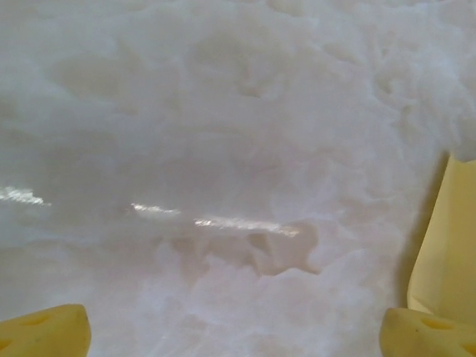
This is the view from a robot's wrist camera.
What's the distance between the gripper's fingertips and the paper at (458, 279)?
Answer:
That's about 0.161 m.
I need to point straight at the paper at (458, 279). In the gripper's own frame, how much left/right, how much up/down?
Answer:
You'd move 0.129 m to the right and 0.051 m down.
